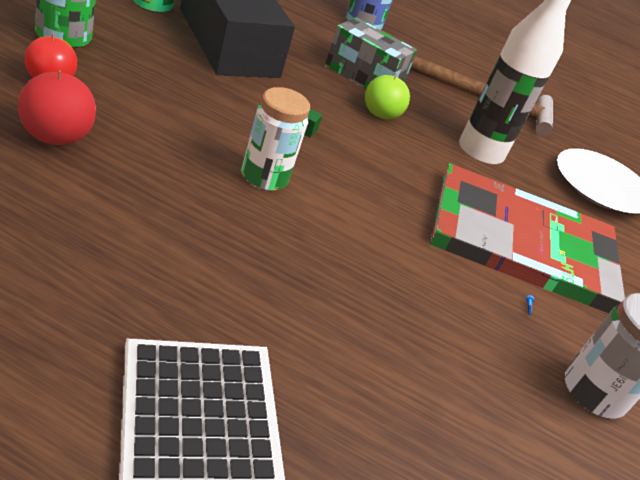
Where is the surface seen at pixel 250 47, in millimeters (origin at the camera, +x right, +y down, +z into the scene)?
(-101, -280, 1069)

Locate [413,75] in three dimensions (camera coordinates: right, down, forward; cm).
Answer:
(16.2, -28.4, 127.0)

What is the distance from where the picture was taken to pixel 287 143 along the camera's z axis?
2.805 feet

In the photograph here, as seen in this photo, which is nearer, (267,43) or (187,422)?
(187,422)

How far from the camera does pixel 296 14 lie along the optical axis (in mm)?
1324

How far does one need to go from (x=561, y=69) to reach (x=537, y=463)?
1006mm

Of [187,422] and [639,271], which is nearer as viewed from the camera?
[187,422]

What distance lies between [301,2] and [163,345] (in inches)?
35.39

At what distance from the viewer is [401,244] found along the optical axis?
899 mm

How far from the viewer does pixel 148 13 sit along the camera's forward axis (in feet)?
3.825

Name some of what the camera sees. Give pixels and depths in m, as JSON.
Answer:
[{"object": "jar", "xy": [275, 138], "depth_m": 0.848}, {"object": "book", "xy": [528, 238], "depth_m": 0.946}]

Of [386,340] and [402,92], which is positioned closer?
[386,340]

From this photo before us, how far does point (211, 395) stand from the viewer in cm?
63.3

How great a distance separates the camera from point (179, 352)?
0.662 meters

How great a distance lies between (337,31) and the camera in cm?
116.1

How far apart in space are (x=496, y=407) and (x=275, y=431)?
243mm

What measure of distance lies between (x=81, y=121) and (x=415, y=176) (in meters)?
0.451

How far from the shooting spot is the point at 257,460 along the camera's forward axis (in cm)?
59.8
